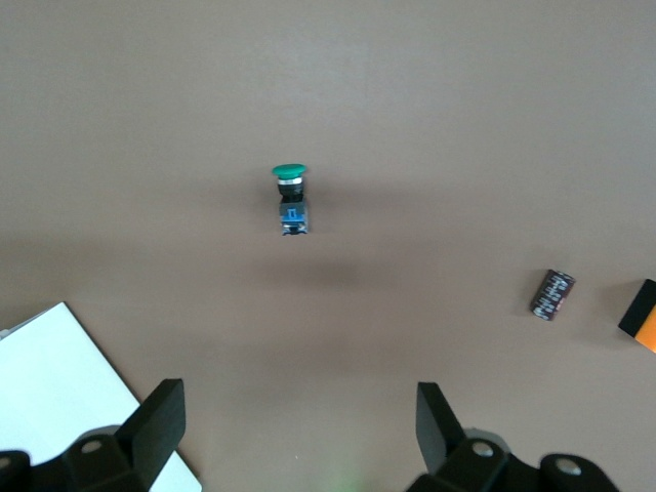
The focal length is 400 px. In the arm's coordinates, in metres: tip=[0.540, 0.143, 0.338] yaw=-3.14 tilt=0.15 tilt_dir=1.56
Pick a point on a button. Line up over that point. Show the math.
Button: at (291, 172)
Going straight down, the gripper lands at: (319, 222)
Error right in the picture ≈ -0.029 m
Error up in the picture ≈ 0.065 m
Picture right, in the arm's axes = (cos(yaw), sin(yaw)) = (cos(-3.14), sin(-3.14)) = (-1.000, -0.002)
Picture up, in the arm's axes = (-sin(yaw), cos(yaw)) = (0.002, -1.000)
Move = error right × picture right + error up × picture up = -0.029 × (-1.000, -0.002) + 0.065 × (0.002, -1.000) = (0.029, -0.065) m
New position = tip + move = (0.540, 0.143) + (0.029, -0.065) = (0.569, 0.078) m
Length of the move = √(0.029² + (-0.065)²) = 0.071 m
Lined up to begin with (within 0.02 m)? 0.071 ≥ 0.02, so no
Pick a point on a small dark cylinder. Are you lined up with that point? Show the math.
Small dark cylinder: at (554, 295)
Going straight down, the gripper lands at: (319, 222)
Error right in the picture ≈ 0.297 m
Error up in the picture ≈ -0.092 m
Picture right, in the arm's axes = (cos(yaw), sin(yaw)) = (cos(-3.14), sin(-3.14)) = (-1.000, -0.002)
Picture up, in the arm's axes = (-sin(yaw), cos(yaw)) = (0.002, -1.000)
Move = error right × picture right + error up × picture up = 0.297 × (-1.000, -0.002) + (-0.092) × (0.002, -1.000) = (-0.297, 0.091) m
New position = tip + move = (0.540, 0.143) + (-0.297, 0.091) = (0.243, 0.234) m
Length of the move = √((-0.297)² + 0.091²) = 0.311 m
Lined up (within 0.02 m)? 0.311 ≥ 0.02, so no
